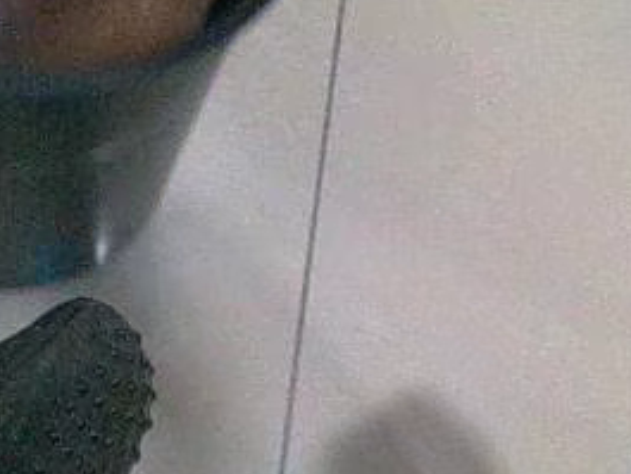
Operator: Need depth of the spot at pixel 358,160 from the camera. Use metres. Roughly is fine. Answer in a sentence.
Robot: The depth is 0.71 meters.
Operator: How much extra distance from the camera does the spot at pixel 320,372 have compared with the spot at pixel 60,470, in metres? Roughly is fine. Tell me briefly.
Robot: 0.56 meters behind.
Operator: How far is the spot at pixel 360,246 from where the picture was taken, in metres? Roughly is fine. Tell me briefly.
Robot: 0.68 meters.
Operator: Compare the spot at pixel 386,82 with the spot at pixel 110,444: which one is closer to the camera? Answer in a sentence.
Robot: The spot at pixel 110,444 is closer.
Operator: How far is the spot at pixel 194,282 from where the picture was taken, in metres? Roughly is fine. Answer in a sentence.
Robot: I'd say 0.64 meters.
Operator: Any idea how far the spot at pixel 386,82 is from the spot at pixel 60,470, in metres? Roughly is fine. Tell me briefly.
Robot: Straight line: 0.67 meters.
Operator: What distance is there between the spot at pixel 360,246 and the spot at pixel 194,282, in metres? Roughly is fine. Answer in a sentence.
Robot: That's roughly 0.12 meters.
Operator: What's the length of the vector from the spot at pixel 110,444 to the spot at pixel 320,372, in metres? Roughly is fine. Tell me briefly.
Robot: Around 0.55 meters.
